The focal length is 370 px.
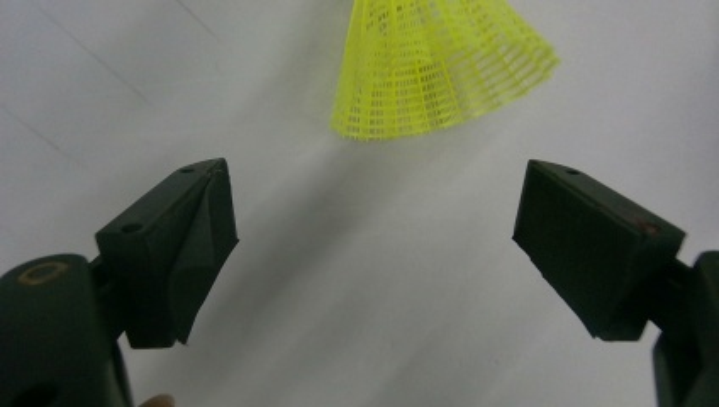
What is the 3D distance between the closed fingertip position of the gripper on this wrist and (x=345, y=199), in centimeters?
3.4

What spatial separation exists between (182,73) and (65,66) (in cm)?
3.4

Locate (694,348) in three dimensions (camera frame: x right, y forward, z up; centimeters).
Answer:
(5.4, 6.0, -2.4)

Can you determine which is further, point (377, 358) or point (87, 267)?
point (377, 358)

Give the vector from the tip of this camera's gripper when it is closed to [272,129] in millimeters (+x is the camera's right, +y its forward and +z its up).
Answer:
(-36, 22, 22)

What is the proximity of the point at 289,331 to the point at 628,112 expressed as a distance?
172 mm

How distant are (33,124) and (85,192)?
25mm

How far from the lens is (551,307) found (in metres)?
0.17

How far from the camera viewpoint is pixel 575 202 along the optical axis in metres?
0.08

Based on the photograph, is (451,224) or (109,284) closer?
(109,284)

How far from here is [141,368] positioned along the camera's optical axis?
133 millimetres

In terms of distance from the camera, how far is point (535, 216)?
0.312 feet

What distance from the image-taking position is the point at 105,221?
0.12 meters

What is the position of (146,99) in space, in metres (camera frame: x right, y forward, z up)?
(-0.070, 0.120, 0.034)

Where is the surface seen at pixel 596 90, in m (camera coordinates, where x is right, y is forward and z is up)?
(0.100, 0.155, 0.048)

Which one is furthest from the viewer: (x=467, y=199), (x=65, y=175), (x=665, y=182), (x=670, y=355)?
(x=665, y=182)

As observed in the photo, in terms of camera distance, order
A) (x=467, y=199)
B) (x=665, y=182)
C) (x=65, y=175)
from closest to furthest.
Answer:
(x=65, y=175)
(x=467, y=199)
(x=665, y=182)

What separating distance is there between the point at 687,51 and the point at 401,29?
136 millimetres

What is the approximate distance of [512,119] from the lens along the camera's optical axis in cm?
14.9

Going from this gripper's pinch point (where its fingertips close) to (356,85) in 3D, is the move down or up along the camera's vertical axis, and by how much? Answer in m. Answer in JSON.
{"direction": "up", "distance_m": 0.038}

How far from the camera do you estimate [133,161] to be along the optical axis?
0.12 meters

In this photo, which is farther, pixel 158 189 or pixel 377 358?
pixel 377 358

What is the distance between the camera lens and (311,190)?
136 mm

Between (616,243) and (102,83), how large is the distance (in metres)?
0.15

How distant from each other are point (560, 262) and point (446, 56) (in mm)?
82

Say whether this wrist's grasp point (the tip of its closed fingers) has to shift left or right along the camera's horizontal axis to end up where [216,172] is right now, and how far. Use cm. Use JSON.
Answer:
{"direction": "left", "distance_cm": 4.0}

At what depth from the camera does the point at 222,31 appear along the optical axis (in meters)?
0.12
